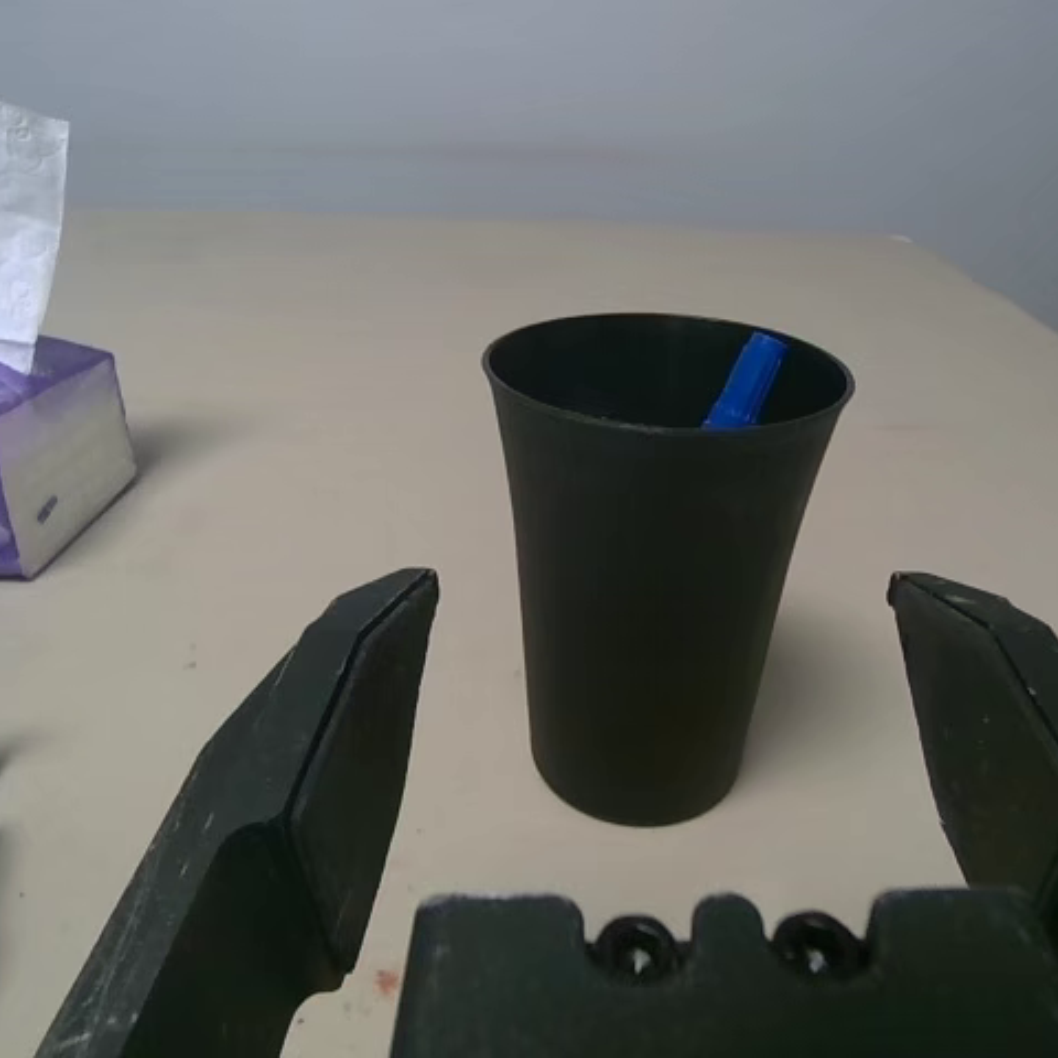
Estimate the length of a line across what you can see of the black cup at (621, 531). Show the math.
Physical span: about 12.8 cm
Edges: (547, 781), (685, 318)
Apparent span = sqrt((685 - 547)^2 + (781 - 318)^2) = 483 px
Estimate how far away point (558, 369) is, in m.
0.223
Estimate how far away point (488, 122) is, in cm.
118.9
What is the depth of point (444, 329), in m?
0.616
